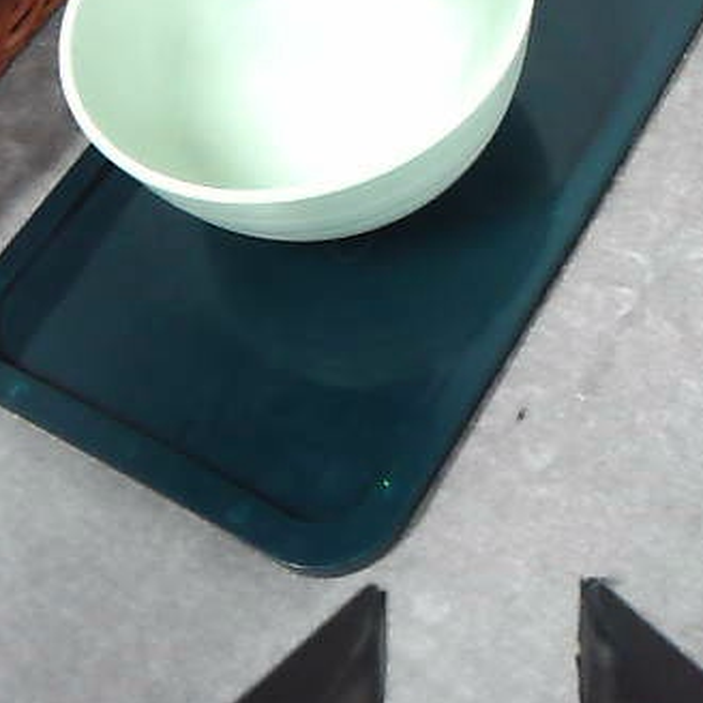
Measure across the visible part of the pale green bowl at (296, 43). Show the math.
Actual size ≈ 12.8 cm
Edge pixels: (61, 55), (521, 55)
Apparent size = 521 − 61 = 460 px
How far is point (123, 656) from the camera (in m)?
0.263
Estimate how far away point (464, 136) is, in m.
0.251
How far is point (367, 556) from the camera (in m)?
0.259
